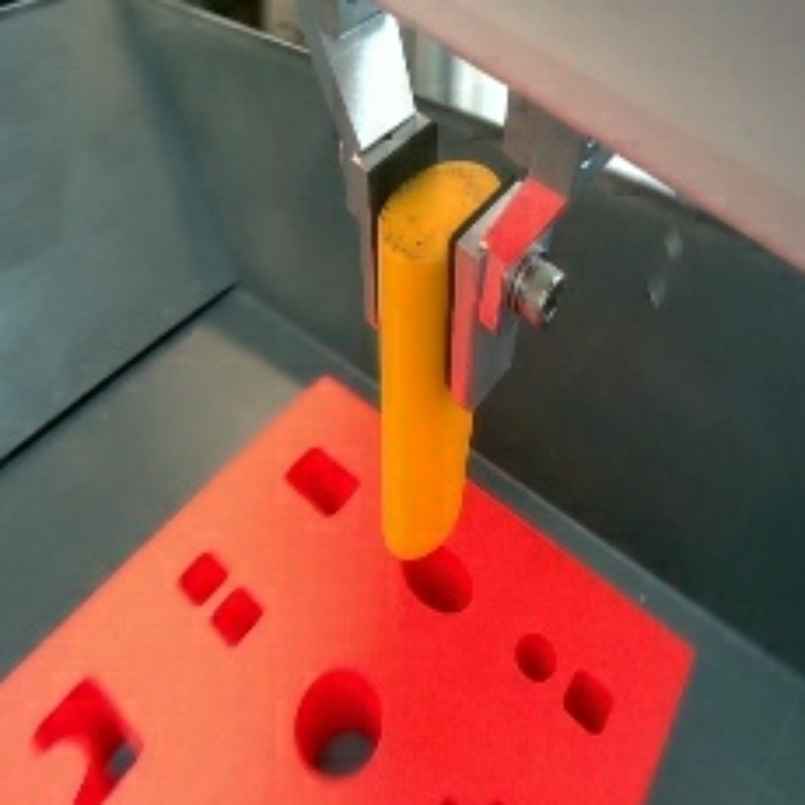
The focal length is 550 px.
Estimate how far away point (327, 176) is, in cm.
37.9
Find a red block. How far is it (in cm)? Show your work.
Pixel: (264, 698)
Edge pixels: (50, 638), (677, 638)
Size in the image = 677 - 50 = 627 px
Actual size ≈ 28.2 cm
Distance = focal length · actual size / size in the image = 550 · 28.2 / 627 = 24.7 cm
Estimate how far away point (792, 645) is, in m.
0.287
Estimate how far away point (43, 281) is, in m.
0.387
